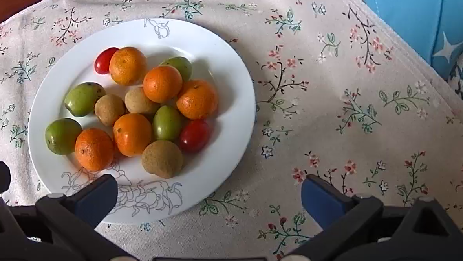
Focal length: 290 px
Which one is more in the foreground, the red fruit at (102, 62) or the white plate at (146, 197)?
the white plate
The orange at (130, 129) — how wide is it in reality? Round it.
1 inch
